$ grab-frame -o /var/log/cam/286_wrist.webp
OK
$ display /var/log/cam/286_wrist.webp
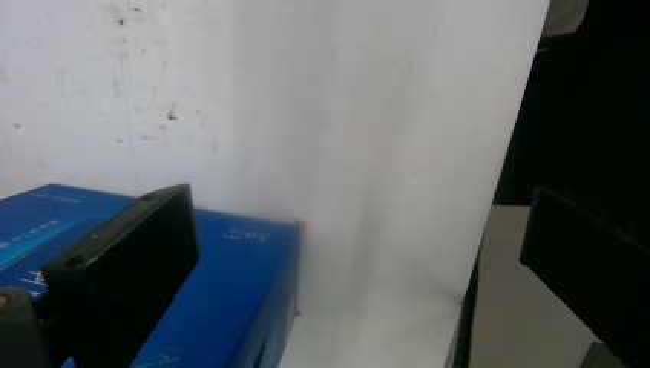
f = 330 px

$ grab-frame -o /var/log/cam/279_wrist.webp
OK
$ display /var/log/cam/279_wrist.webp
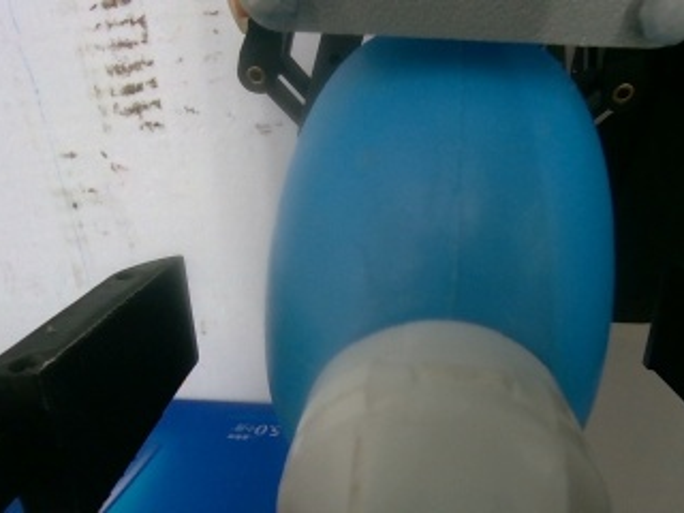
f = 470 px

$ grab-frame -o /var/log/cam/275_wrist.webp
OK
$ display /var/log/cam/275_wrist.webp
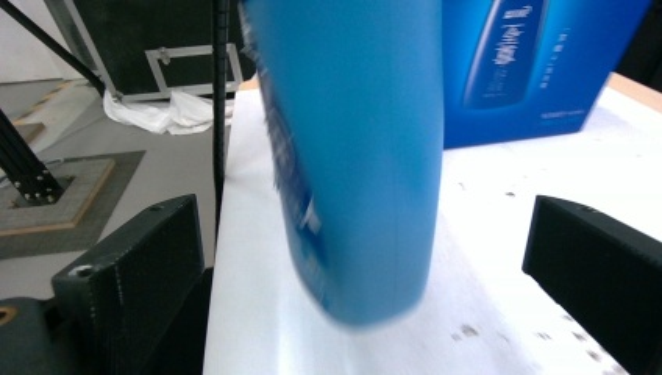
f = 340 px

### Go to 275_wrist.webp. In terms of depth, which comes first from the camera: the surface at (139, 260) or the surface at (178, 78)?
The surface at (139, 260) is closer.

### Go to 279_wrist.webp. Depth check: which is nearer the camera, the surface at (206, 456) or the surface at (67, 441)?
Pretty sure it's the surface at (67, 441).

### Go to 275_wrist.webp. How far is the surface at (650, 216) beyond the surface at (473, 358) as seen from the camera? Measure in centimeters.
The surface at (650, 216) sits 7.7 cm further back.

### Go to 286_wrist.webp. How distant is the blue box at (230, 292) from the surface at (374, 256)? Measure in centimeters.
About 12.9 cm apart.

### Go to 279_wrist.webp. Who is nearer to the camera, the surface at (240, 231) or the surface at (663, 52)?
The surface at (240, 231), it seems.

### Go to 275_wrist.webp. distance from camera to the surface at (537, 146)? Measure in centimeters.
35.5 cm.

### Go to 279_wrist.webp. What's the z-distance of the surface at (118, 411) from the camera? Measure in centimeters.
About 7.8 cm from the camera.

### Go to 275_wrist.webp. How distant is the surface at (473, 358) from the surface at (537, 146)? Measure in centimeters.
25.3 cm or so.

